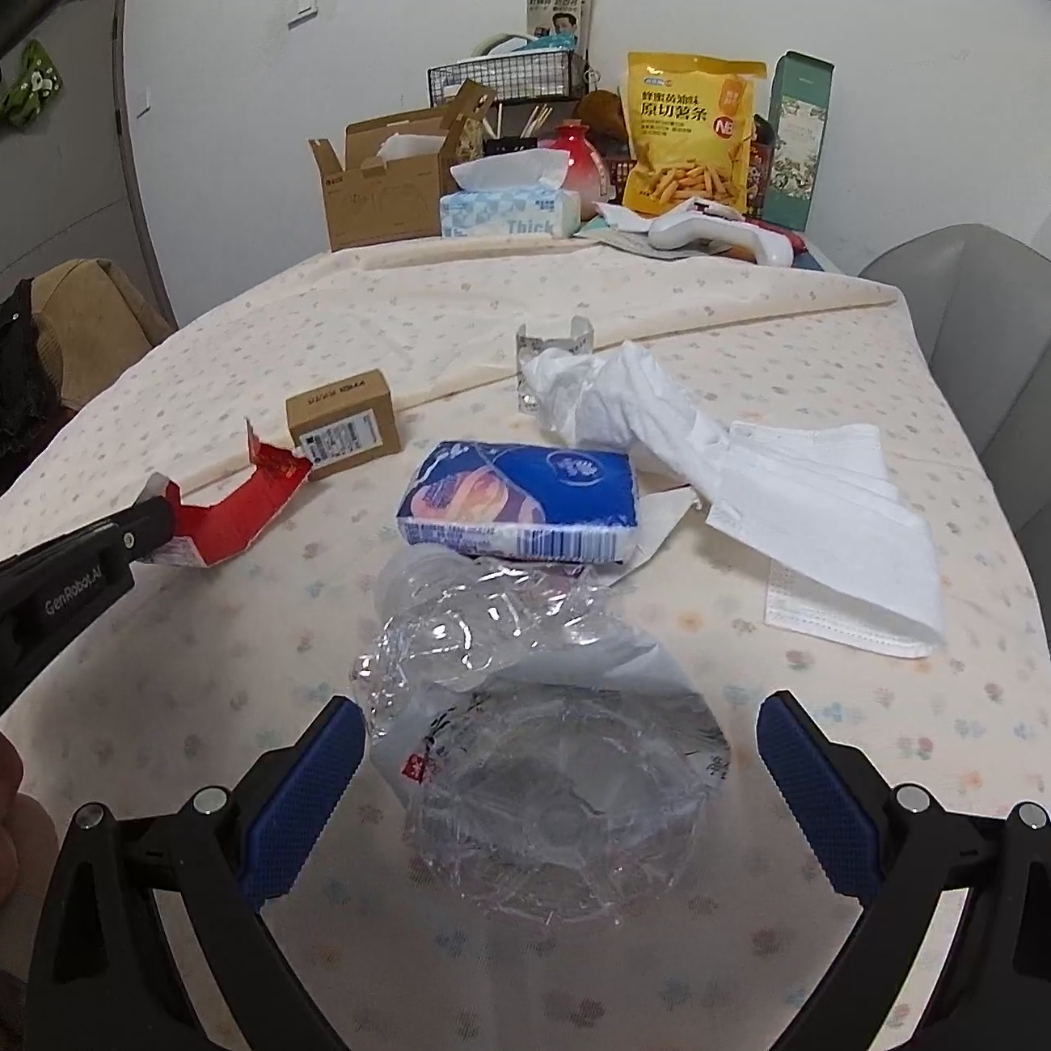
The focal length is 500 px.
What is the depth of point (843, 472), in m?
0.175
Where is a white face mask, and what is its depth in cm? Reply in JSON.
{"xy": [825, 519], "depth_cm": 15.5}
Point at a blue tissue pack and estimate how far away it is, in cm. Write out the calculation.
Pixel: (527, 503)
Endpoints: (404, 493), (638, 512)
Size in the image = sqrt((638 - 404)^2 + (512 - 493)^2) = 235 px
Actual size: about 7.4 cm
Distance = focal length * actual size / size in the image = 500 * 7.4 / 235 = 15.7 cm
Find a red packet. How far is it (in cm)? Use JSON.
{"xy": [237, 519], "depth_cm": 17.5}
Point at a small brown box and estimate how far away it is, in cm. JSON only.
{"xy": [346, 423], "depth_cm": 18.9}
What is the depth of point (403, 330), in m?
0.301
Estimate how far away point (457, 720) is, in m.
0.105
